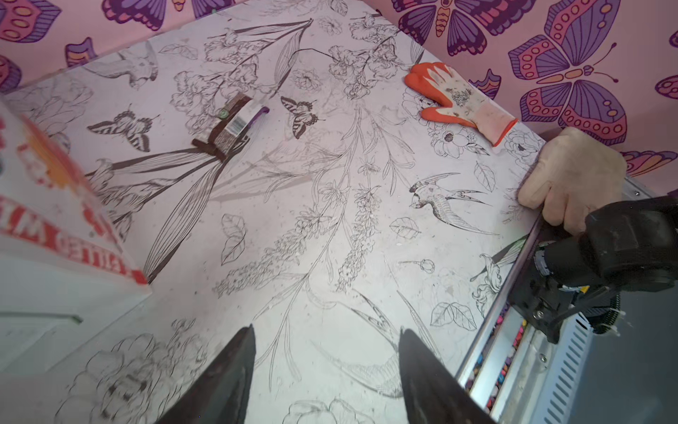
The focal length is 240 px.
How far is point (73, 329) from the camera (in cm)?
23.0
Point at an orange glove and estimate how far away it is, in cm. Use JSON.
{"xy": [434, 80], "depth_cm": 48.5}
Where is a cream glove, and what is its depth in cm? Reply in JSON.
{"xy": [575, 181], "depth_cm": 43.3}
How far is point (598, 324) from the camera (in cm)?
34.7
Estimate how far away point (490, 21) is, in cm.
49.4
